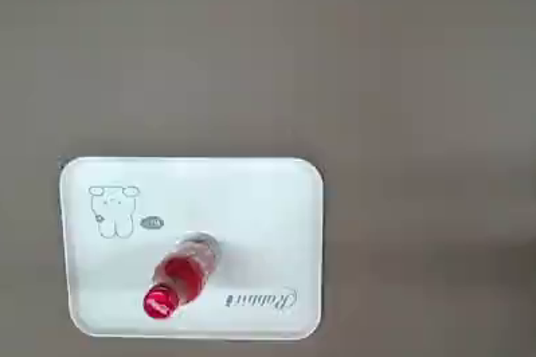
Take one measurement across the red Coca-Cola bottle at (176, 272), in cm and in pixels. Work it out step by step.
Physical size: about 5.0 cm
Edges: (163, 259), (198, 294)
Size in pixels = sqrt((198 - 163)^2 + (294 - 259)^2) = 49 px
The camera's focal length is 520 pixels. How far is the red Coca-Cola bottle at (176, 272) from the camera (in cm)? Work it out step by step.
Distance from the camera = focal length * physical size / size in pixels = 520 * 5.0 / 49 = 53.1 cm
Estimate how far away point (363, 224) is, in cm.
61.6
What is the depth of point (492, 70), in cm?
58.1
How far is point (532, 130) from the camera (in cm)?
59.2
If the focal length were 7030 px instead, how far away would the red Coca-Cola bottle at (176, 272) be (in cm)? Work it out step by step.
Distance from the camera = focal length * physical size / size in pixels = 7030 * 5.0 / 49 = 717.3 cm
